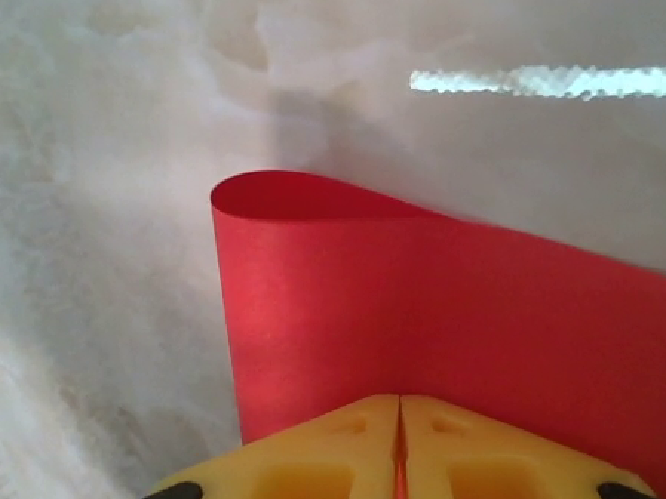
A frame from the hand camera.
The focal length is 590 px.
1. What vertical correction in the tool frame aligns the tool tip with the red paper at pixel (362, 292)?
[1] down 2 centimetres
[2] up 2 centimetres
2
2. How far away from the viewer does the red paper sit?
[1] 2 centimetres
[2] 9 centimetres
[3] 1 centimetre
[4] 4 centimetres
2
